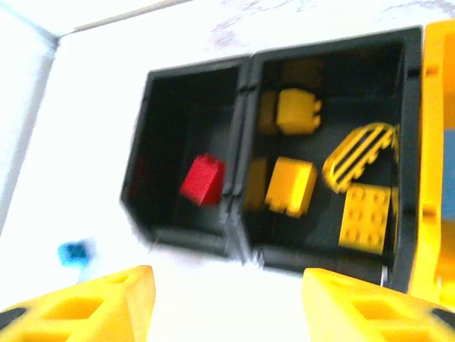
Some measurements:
> If the lens is focused on the blue brick at [73, 254], should I tell the photographer to turn the focus farther or nearer to sharpen the yellow lego at [365, 213]?
A: farther B: nearer
B
> Putting the yellow lego at [365, 213] into the spot the red lego at [202, 183] currently occupies means moving it which way in the image, right or left?
A: right B: left
B
> In a frame centered on the red lego at [202, 183] with image x pointing right, is the x coordinate of the blue brick at [73, 254] positive or negative?
A: positive B: negative
B
> When the wrist drifts right in the image from above the yellow lego at [365, 213], is it going away from or toward the blue brick at [73, 254]?
A: toward B: away from
B
> Suppose you tipped the photo onto its side so its top edge faced right. Which of the yellow brick at [299, 106] or the red lego at [202, 183] would sit nearer the left edge?
A: the yellow brick B: the red lego
B
> If this photo were printed and then turned round through a half circle, which side would the yellow brick at [299, 106] be on, left or right?
A: left B: right
A
